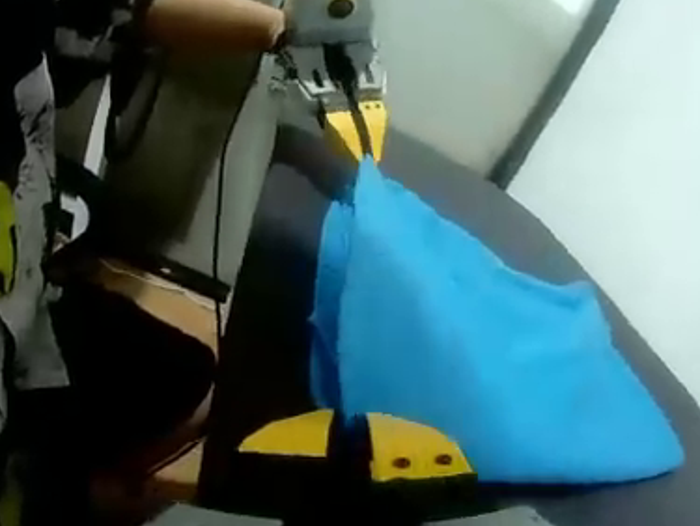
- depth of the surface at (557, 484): 17 cm
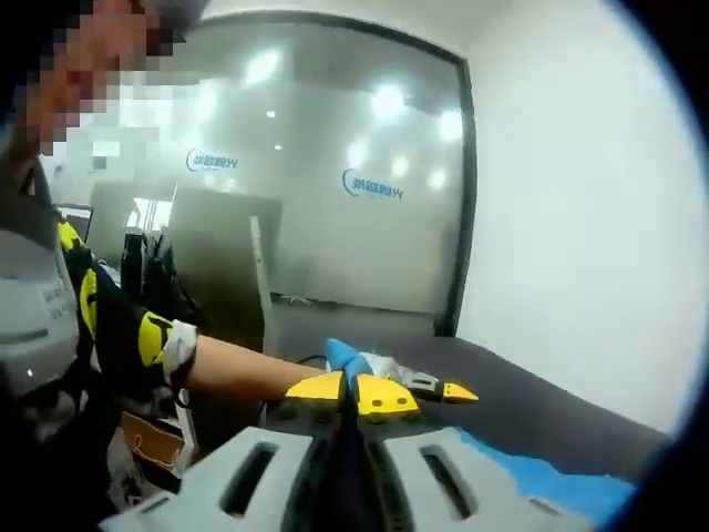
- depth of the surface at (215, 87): 69 cm
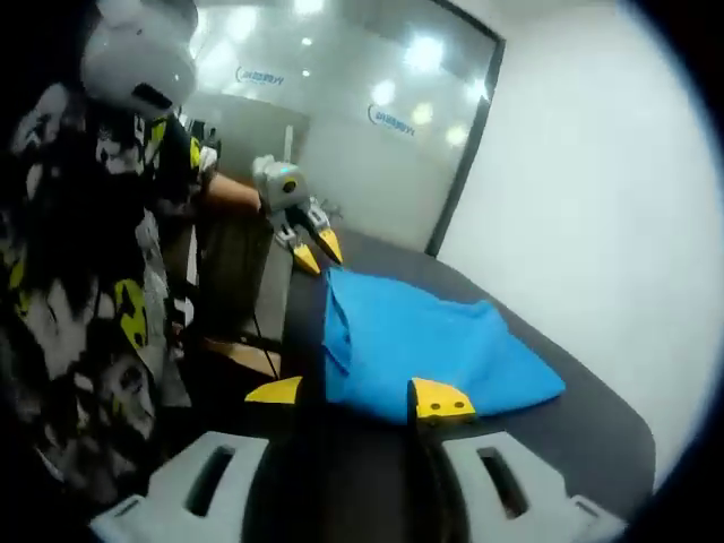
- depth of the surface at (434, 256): 120 cm
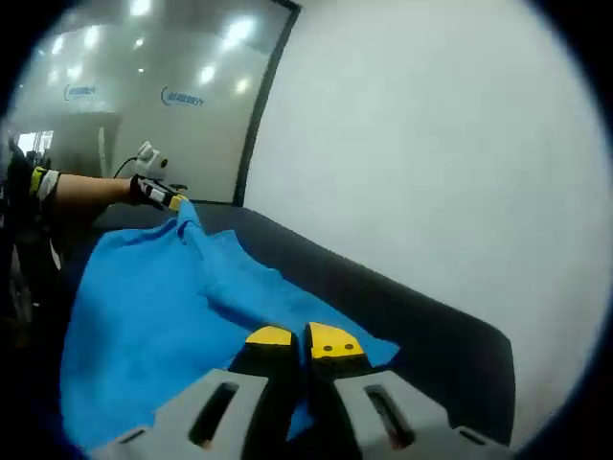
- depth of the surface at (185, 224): 31 cm
